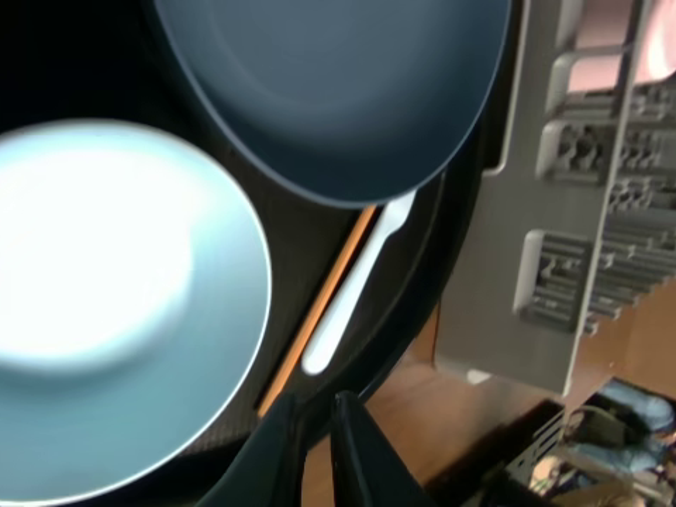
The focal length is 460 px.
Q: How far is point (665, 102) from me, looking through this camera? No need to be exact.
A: It's roughly 59 cm from the lens.
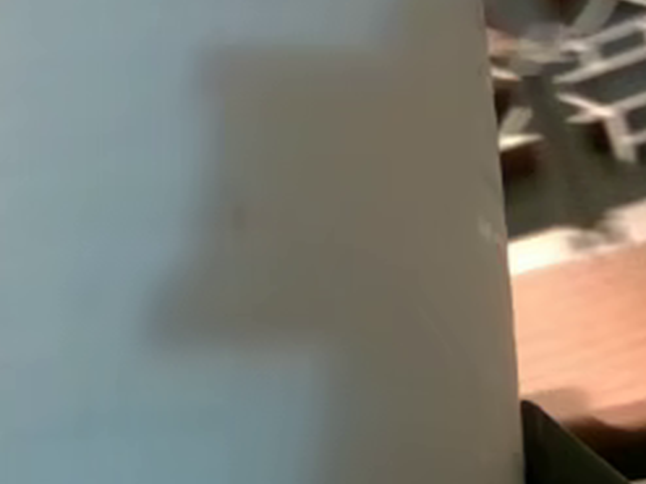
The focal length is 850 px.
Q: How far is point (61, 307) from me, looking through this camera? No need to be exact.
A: It's roughly 7 cm from the lens.
